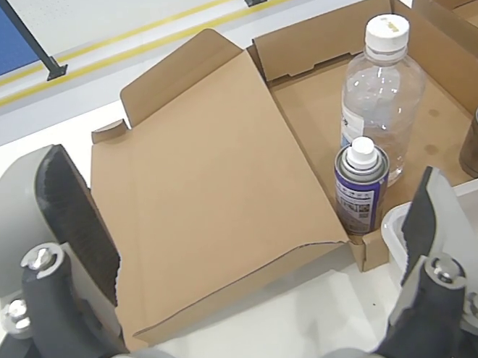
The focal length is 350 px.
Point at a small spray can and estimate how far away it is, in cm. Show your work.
Location: (361, 165)
Endpoints: (335, 185), (385, 185)
Apparent size = 385 - 335 = 50 px
Real size ~ 4.0 cm
Distance from the camera = focal length * real size / apparent size = 350 * 4.0 / 50 = 28.0 cm
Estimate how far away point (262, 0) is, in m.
2.334
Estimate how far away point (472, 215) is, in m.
0.288
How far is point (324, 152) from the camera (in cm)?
41.7
